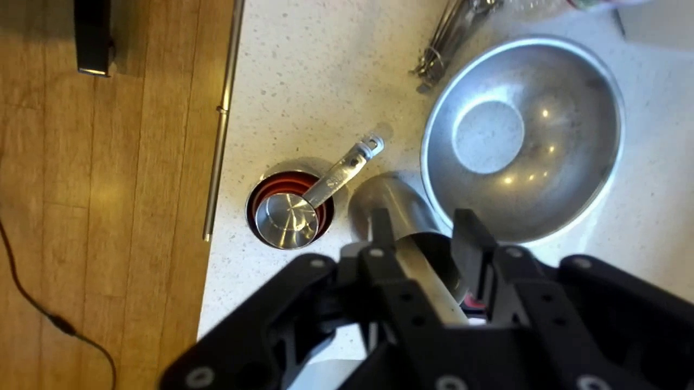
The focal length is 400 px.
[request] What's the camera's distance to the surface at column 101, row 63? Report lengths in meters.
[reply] 1.096 meters
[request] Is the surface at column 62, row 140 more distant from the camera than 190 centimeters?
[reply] no
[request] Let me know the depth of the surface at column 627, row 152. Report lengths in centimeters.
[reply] 46.7 centimeters
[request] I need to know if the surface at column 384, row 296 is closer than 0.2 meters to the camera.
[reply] yes
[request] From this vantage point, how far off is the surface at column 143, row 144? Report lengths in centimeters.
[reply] 130.3 centimeters
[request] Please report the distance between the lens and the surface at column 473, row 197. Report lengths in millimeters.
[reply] 442 millimeters
